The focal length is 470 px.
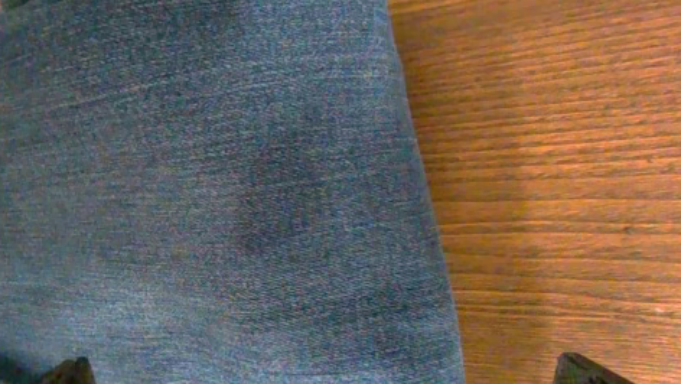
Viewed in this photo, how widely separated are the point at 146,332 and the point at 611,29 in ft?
0.566

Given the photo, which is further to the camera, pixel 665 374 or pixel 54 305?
pixel 54 305

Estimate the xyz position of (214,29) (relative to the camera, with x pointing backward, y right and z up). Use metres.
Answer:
(-0.123, -0.033, 0.042)

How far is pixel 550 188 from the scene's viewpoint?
5.97 inches

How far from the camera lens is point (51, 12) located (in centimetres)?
13.2

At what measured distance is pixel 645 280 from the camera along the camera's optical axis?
14.1 centimetres

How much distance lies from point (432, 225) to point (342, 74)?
4.8 cm

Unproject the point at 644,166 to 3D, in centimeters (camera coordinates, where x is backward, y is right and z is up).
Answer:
(-14.1, 9.0, 0.7)

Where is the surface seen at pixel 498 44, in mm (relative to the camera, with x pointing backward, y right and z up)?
(-157, 52, 48)

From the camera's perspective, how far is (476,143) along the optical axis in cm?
16.0

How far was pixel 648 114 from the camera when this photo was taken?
14.1 cm

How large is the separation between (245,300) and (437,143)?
0.279 ft

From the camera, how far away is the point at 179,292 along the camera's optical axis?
0.447 feet

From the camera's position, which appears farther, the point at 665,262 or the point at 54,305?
the point at 54,305

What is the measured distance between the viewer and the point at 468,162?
6.35 inches

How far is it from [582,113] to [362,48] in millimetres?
73

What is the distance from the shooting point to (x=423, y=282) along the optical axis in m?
0.128

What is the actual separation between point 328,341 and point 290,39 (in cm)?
8.1

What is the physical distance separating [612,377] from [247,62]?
106 mm

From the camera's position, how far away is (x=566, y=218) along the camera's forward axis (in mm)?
150

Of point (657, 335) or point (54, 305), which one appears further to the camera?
point (54, 305)
